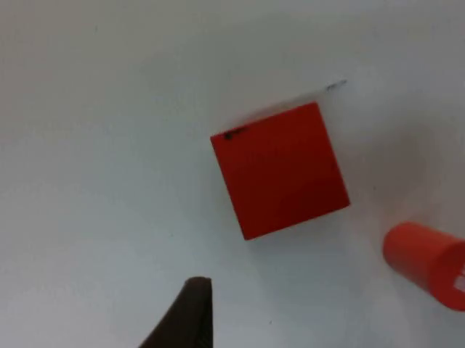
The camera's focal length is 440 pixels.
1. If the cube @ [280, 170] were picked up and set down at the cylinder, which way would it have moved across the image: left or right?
right
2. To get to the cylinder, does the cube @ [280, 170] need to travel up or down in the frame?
down
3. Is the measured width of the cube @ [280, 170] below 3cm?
nope
